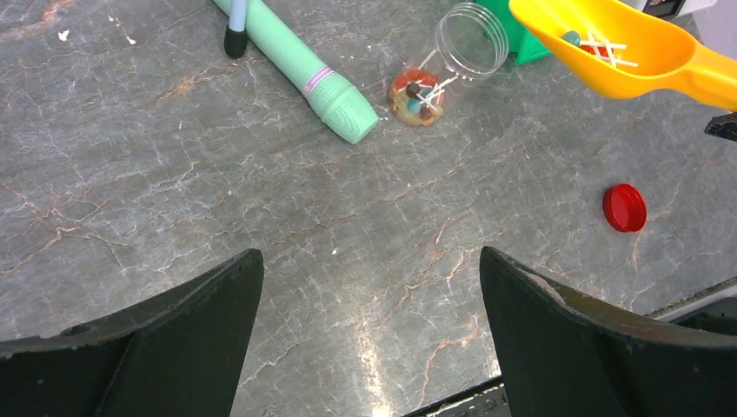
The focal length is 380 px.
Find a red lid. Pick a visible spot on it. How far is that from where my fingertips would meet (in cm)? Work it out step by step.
Where the fingertips would meet: pixel (369, 256), depth ≈ 14.9 cm
Red lid: pixel (625, 208), depth ≈ 48.9 cm
Forward = object depth − fingertip depth = 48.9 − 14.9 = 34.0 cm
Right of the fingertips ≈ 33.1 cm
Down from the fingertips ≈ -1.9 cm
Total distance = √(forward² + right² + down²) = √(34.0² + 33.1² + (-1.9)²) = 47.5 cm
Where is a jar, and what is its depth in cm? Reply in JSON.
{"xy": [461, 56], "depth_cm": 31.0}
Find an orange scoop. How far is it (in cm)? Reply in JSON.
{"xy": [681, 67], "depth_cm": 23.4}
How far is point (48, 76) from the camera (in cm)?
29.7
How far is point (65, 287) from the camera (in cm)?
27.4
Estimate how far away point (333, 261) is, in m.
0.35
